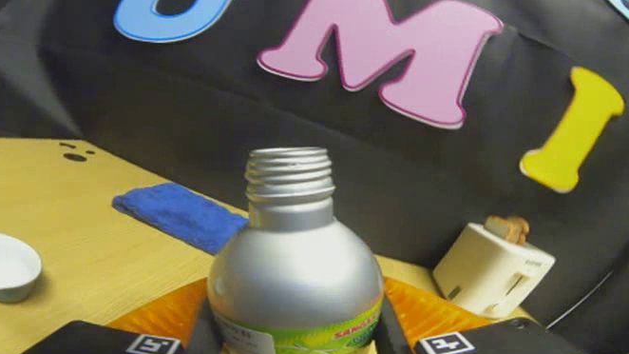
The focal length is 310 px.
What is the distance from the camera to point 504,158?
1.595ft

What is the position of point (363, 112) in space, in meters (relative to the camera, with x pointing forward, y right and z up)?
(0.504, 0.086, 0.126)

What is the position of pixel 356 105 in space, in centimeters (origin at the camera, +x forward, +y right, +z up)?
(50.1, 7.4, 14.0)

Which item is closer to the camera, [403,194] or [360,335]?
[360,335]

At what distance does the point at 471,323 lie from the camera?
0.274 feet

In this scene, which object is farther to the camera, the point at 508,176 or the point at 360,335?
the point at 508,176

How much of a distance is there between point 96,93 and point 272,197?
2.174 feet

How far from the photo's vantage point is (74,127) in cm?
53.3

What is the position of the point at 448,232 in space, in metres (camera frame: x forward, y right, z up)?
(0.568, 0.280, -0.132)

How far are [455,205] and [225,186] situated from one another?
18.38 inches

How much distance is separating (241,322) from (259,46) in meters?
0.51

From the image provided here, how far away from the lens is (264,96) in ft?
1.70

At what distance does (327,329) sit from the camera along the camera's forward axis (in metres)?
0.08

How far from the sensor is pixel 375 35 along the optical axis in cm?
45.2

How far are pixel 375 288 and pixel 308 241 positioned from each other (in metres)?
0.03

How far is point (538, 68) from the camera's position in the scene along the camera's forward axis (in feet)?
1.38

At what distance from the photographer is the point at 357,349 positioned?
9.7cm

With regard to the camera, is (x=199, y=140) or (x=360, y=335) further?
(x=199, y=140)

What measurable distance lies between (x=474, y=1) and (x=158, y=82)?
25.78 inches

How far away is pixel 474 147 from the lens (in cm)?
49.2

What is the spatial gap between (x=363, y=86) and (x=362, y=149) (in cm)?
12.8
